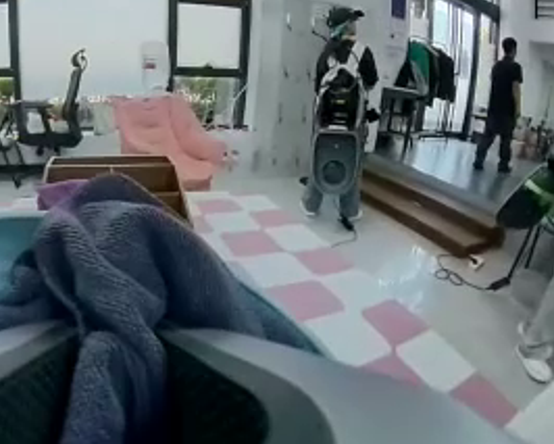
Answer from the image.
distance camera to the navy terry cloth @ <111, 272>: 0.3 ft
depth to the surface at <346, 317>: 1.3 ft
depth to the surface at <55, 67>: 7.6 ft
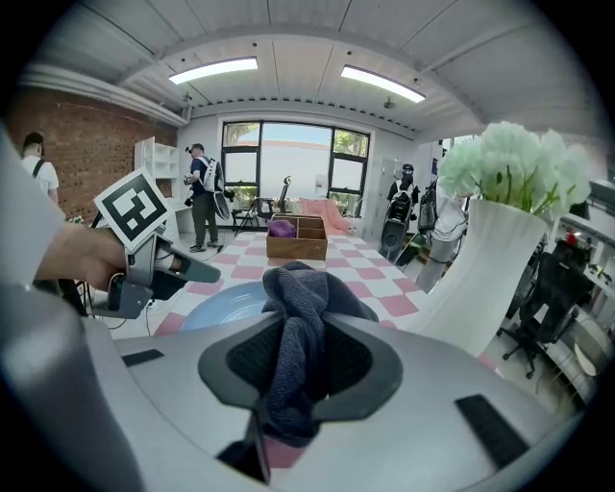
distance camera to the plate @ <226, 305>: 0.8 ft
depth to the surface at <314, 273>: 0.4 ft
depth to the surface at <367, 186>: 10.4 ft
